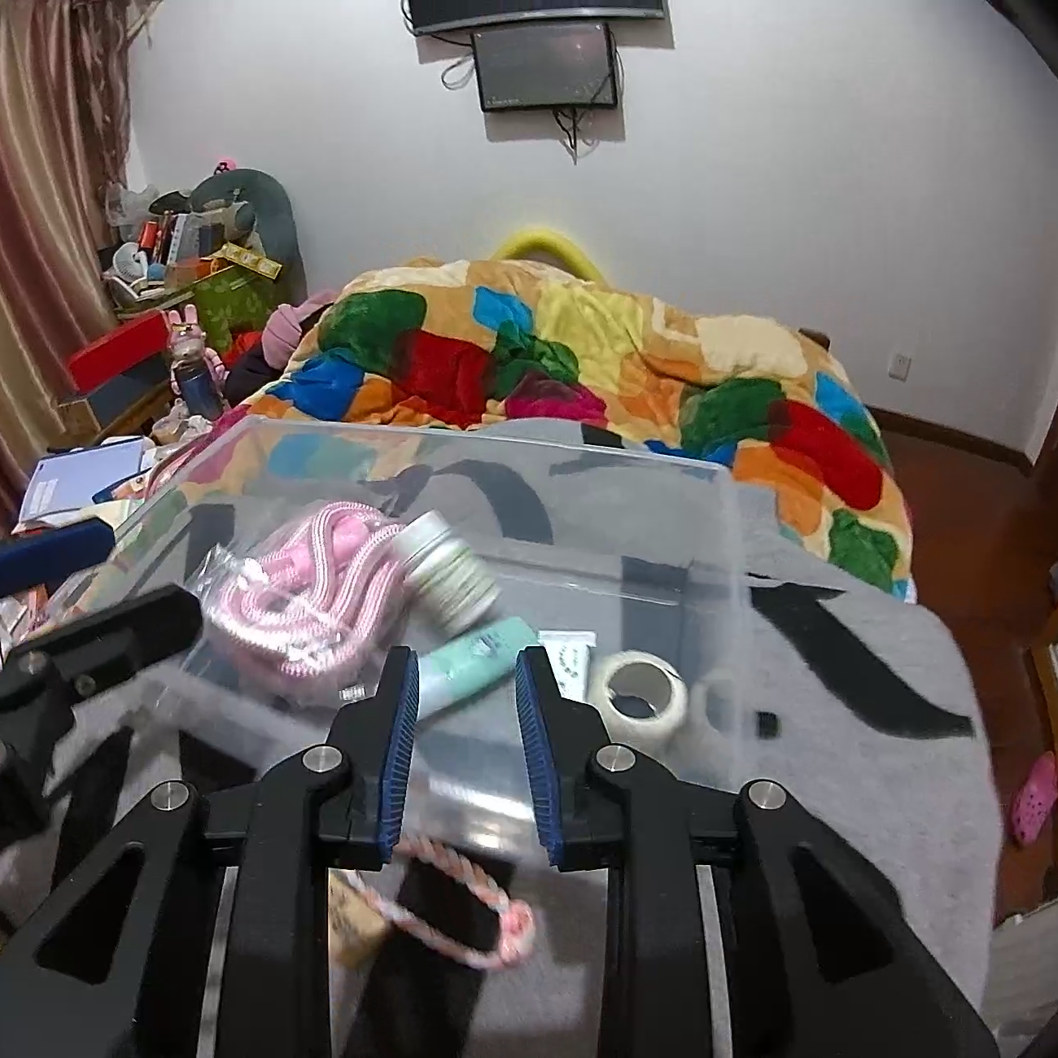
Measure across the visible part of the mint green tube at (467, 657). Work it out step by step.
True size ≈ 2.6 cm
Endpoints: (458, 636), (483, 691)
Size in pixels = sqrt((483 - 458)^2 + (691 - 636)^2) = 60 px
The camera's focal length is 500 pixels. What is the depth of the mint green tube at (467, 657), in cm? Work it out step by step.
Depth = focal length * true size / size in pixels = 500 * 2.6 / 60 = 21.7 cm
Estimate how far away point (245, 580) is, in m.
0.206
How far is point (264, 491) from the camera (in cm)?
28.9
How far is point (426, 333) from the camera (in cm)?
65.5
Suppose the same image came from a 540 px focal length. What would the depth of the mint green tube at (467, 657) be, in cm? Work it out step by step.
Depth = focal length * true size / size in pixels = 540 * 2.6 / 60 = 23.4 cm
